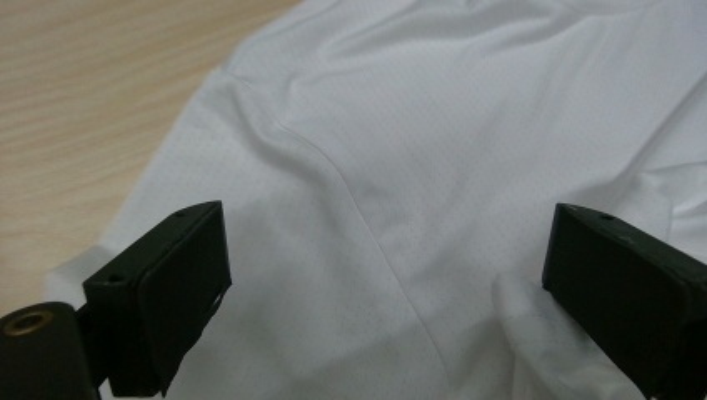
Which one's further back, the point at 434,102 or the point at 132,257? Reply in plain English.
Answer:
That would be the point at 434,102.
Now find how far the cloth near 399,182 is from the point at 462,374. Reply in plain English.
Answer:
Estimated: 6.7 centimetres.
What is the distance between the camera and the cloth near 399,182? Reply in plain English.
Answer:
13.7 centimetres, roughly.
What's the straight distance from the point at 132,257 over to the point at 506,279? Reply in plain English.
Answer:
About 9.7 centimetres, straight-line.
